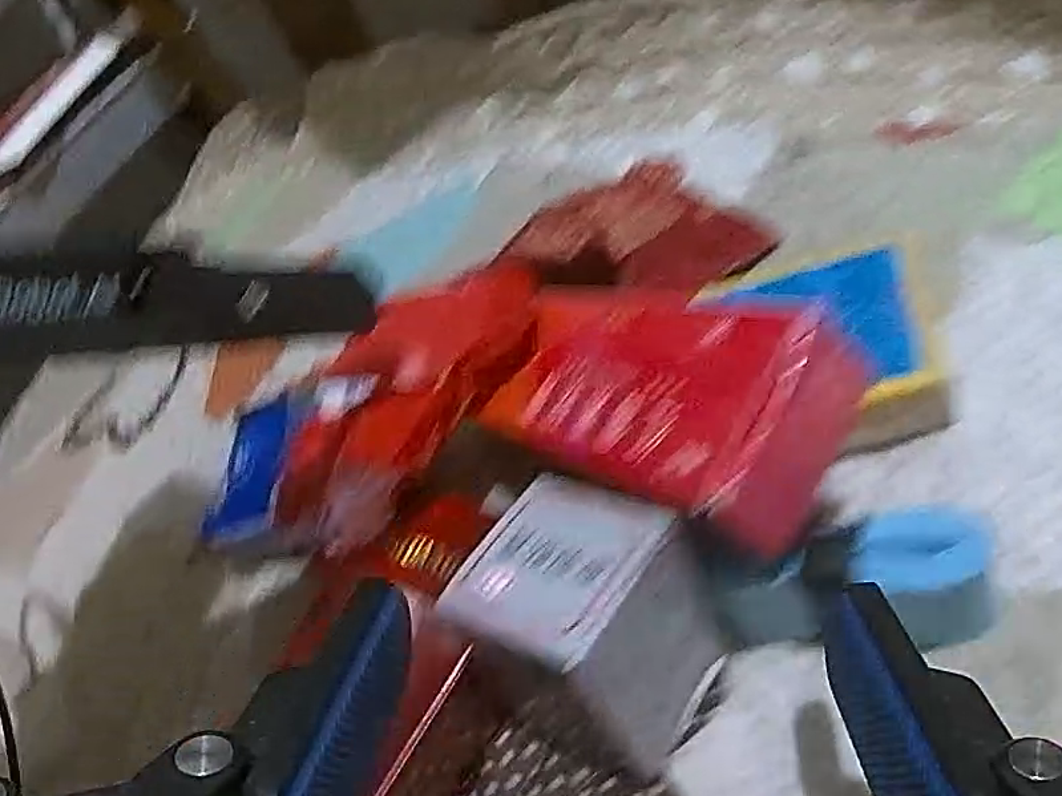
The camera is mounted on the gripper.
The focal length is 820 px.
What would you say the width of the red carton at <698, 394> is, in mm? Approx. 41 mm
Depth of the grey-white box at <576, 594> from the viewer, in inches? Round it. Approx. 6 in
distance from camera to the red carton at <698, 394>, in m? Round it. Approx. 0.15 m
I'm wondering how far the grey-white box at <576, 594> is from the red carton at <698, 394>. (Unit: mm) Approx. 42 mm
